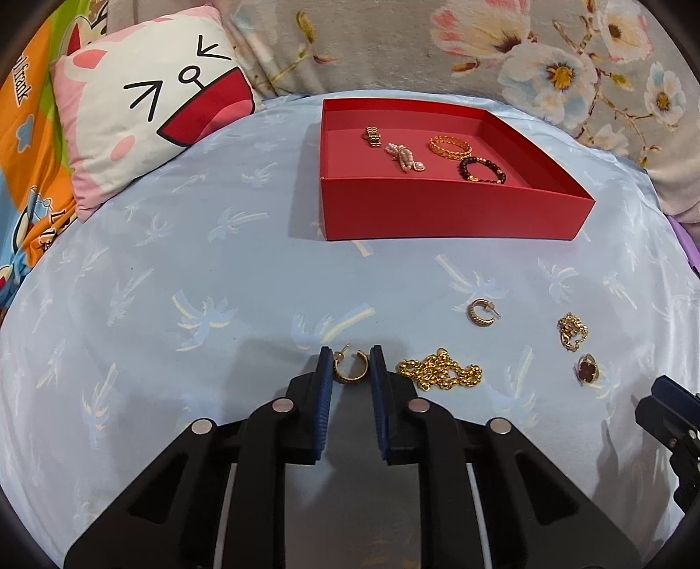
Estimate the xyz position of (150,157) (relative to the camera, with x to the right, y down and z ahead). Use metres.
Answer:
(-0.283, -0.179, 0.271)

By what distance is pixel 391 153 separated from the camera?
0.27m

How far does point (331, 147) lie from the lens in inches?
11.34

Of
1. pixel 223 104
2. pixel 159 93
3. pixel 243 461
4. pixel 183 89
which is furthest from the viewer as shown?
pixel 223 104

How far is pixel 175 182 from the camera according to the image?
0.26 meters

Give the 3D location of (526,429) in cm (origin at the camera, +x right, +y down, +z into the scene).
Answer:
(8.9, 7.3, 10.0)

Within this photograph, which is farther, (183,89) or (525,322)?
(183,89)

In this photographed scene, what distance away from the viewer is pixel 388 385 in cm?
8.8

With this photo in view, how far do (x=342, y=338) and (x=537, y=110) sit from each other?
576mm

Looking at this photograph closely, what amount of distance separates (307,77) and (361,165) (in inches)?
12.62

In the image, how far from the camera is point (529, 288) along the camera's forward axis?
158 millimetres

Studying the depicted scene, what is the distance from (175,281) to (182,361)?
6.5 cm

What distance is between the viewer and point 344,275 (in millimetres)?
165

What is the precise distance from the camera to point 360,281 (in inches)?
6.36

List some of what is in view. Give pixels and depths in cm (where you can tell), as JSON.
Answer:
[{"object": "dark beaded bracelet", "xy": [482, 171]}, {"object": "gold chunky chain", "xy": [439, 370]}, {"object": "pale blue palm-print bedspread", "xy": [174, 272], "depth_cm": 16.6}, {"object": "gold hoop earring", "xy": [351, 367]}, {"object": "shallow red cardboard tray", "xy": [442, 215], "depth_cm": 17.1}, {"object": "red clover pendant", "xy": [586, 369]}]

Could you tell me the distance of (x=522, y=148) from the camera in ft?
0.82

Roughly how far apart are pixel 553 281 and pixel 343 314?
160 millimetres

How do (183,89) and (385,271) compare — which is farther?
(183,89)
